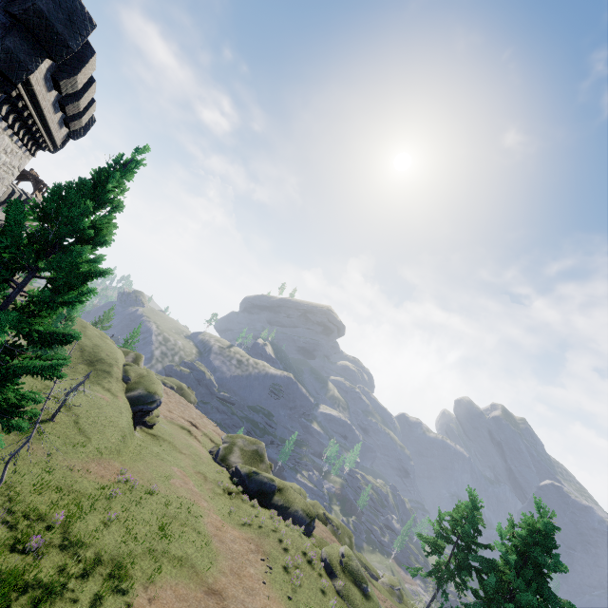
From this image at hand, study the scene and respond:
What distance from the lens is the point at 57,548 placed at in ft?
46.4

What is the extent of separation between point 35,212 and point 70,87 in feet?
23.4

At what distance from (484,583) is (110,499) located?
25.3 metres

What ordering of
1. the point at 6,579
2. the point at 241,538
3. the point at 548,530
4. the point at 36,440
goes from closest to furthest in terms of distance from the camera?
the point at 6,579
the point at 548,530
the point at 36,440
the point at 241,538

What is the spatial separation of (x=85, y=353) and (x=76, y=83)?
40422 mm

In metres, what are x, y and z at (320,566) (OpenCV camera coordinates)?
(1.34, 21.12, 24.44)

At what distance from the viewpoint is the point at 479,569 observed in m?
21.0

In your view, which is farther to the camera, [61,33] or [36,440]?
[36,440]

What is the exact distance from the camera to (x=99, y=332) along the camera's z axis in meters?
57.4

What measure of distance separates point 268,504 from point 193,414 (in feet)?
120

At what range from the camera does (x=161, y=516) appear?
21.7 metres

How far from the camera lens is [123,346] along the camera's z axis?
63375 mm

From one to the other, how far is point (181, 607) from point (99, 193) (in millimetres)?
19617

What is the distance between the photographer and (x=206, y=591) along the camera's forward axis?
57.0 feet

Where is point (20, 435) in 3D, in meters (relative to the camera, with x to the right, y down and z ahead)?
(-18.96, 8.80, 20.33)

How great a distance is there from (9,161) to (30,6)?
8594 millimetres

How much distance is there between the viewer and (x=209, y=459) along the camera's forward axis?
134ft

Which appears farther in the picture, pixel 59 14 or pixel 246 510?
pixel 246 510

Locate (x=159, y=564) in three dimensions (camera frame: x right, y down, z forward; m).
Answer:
(-8.20, 14.76, 17.20)

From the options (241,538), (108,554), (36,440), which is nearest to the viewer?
(108,554)

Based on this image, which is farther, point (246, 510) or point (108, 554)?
point (246, 510)

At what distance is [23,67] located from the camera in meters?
9.06

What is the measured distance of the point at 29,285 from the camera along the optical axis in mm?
53625
